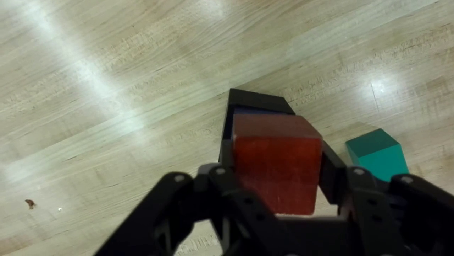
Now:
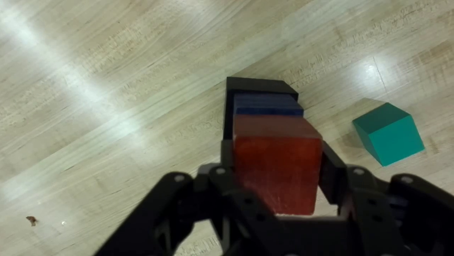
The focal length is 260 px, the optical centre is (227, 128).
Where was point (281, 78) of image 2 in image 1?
[281, 95]
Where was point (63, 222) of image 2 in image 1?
[59, 209]
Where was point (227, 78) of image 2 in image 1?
[231, 89]
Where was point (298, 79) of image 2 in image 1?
[297, 98]
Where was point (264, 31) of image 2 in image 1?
[270, 49]
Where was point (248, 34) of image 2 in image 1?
[254, 50]
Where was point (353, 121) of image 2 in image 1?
[346, 142]
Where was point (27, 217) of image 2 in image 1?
[25, 200]
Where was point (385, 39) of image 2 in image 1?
[384, 69]
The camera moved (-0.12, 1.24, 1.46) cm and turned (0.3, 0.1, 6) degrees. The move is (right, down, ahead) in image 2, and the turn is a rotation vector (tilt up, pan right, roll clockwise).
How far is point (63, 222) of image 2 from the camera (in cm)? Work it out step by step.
In image 1: (59, 209)
Lens distortion: small
Without the rotation = (59, 209) rotated by (-0.3, -0.1, -6) degrees = (68, 228)
Shift in y = 228 − 222 = 6 px, too small to triangulate
Depth by eye ≈ 37.9 cm
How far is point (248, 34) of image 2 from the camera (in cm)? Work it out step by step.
In image 1: (254, 50)
Lens distortion: small
Without the rotation = (254, 50) rotated by (-0.3, -0.1, -6) degrees = (245, 49)
Shift in y = 49 − 34 = 15 px
Pixels from centre = 49 − 128 = -79 px
Depth = (focal length × move down − pixels from centre × move ahead) / shift = (260 × 1.24 − (-79) × 1.46) / 15 = (322.4 − (-115.34)) / 15 = 437.74 / 15 = 29.2 cm
